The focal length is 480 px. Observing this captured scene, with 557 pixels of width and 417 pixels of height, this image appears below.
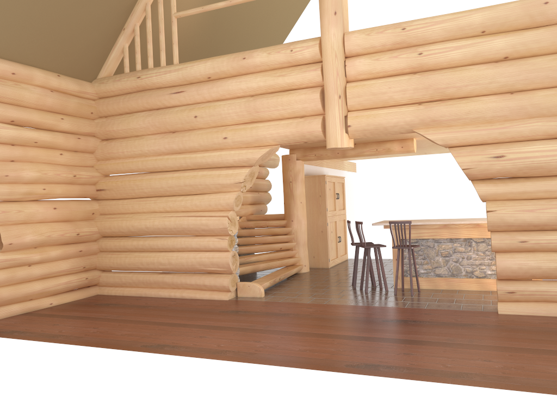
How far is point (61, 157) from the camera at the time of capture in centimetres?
922

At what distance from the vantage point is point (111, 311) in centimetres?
822

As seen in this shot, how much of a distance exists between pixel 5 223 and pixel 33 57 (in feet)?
9.84

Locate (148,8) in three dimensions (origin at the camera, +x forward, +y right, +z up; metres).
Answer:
(9.59, -2.58, 3.97)

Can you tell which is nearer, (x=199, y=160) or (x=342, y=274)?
(x=199, y=160)

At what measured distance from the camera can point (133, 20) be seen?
31.7 feet

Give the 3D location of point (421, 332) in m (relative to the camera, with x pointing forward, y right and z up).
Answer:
(6.16, 1.82, -1.59)

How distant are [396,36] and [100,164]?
6.30 metres

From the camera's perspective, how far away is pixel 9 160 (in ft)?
27.2

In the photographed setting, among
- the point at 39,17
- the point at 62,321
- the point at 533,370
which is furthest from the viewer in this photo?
the point at 39,17

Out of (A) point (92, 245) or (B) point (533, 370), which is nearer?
(B) point (533, 370)

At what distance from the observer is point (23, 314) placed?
835 centimetres

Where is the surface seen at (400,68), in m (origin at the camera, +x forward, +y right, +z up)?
(7.58, 1.91, 2.21)

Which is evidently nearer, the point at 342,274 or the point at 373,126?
the point at 373,126

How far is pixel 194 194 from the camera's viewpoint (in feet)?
30.6

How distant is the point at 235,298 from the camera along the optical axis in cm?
893

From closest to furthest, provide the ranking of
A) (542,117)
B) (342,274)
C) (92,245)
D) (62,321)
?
1. (542,117)
2. (62,321)
3. (92,245)
4. (342,274)

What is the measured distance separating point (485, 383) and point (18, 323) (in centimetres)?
681

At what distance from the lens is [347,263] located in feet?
43.0

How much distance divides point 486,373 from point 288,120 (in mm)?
5147

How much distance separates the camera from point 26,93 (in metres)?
8.47

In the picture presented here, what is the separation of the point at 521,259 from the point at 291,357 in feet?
12.3

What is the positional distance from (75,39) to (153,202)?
337cm
